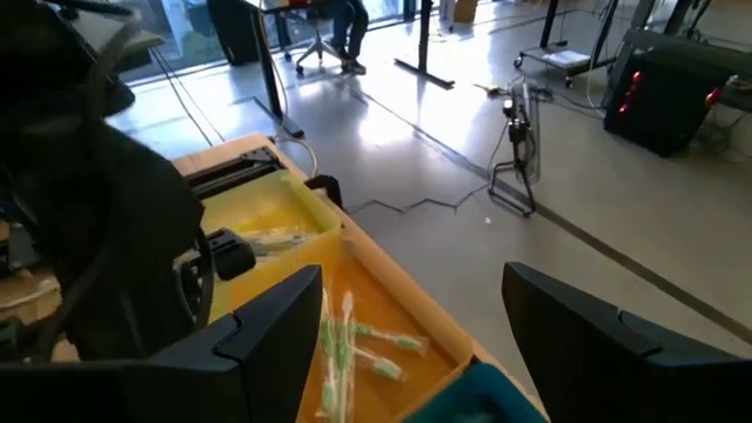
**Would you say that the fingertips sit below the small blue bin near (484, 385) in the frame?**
no

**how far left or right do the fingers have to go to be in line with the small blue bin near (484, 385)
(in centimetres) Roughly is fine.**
9 centimeters to the right

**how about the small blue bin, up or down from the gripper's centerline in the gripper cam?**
down

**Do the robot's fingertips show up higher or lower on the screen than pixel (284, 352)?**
higher

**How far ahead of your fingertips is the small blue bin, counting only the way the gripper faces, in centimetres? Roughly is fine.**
roughly 21 centimeters

